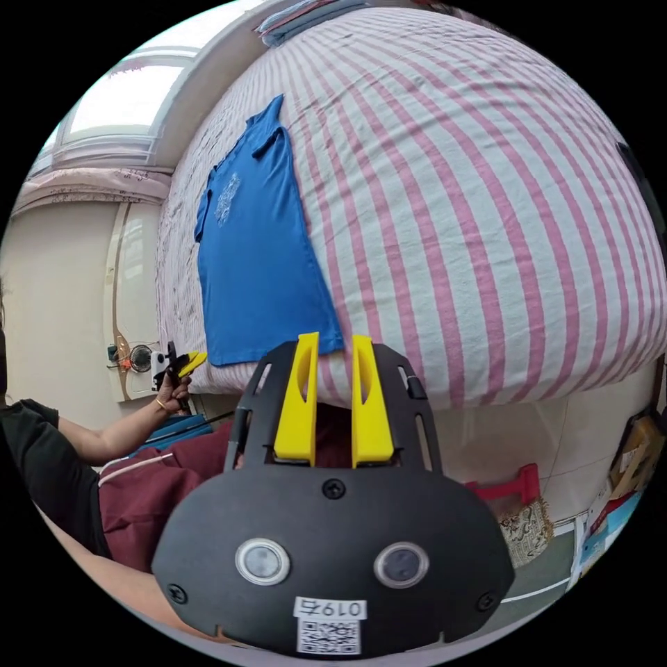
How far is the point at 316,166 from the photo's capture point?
0.815 feet

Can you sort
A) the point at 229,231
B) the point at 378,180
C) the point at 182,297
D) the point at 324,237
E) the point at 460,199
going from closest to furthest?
the point at 460,199 → the point at 378,180 → the point at 324,237 → the point at 229,231 → the point at 182,297

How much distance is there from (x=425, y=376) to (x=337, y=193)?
0.270 metres

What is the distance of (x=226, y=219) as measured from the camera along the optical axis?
43.7 cm

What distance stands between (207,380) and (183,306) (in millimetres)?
475

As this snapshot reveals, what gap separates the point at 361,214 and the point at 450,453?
43.04 inches

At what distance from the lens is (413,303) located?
189mm

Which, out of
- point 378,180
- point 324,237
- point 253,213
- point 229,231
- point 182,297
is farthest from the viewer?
point 182,297

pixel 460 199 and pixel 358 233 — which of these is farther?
pixel 358 233

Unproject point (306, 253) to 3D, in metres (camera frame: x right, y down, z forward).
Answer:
(-0.043, -0.125, 0.270)

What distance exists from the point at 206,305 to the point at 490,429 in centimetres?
128.3

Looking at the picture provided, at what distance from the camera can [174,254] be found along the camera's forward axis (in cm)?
98.4

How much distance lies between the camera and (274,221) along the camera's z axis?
31.4 cm

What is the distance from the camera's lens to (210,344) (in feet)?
1.889

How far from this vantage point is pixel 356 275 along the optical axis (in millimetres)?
230

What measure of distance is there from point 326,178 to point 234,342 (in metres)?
0.404

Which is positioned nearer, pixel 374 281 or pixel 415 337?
pixel 415 337

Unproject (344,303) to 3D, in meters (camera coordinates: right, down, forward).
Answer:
(0.011, -0.044, 0.246)

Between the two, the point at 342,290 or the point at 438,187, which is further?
the point at 342,290

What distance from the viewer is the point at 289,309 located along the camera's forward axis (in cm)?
30.4

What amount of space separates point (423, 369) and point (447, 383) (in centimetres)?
3.0

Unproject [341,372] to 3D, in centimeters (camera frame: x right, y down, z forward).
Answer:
(0.7, 4.7, 25.7)

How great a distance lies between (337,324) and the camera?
0.251 meters
